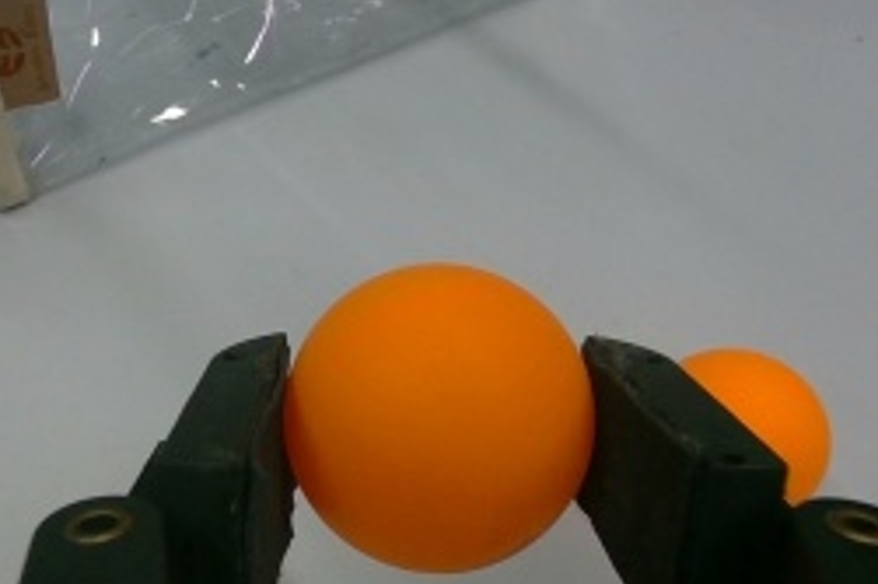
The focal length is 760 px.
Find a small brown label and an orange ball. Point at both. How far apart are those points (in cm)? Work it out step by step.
Small brown label: pixel (12, 8), depth ≈ 20.2 cm
Orange ball: pixel (753, 379), depth ≈ 15.9 cm
Offset in the image plane ≈ 20.2 cm
Depth offset = 20.2 - 15.9 = 4.3 cm
Total distance = sqrt(offset in the image plane^2 + depth offset^2) = sqrt(20.2^2 + 4.3^2) = 20.7 cm
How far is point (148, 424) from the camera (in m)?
0.189
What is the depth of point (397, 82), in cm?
26.9
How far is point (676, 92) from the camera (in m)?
0.272
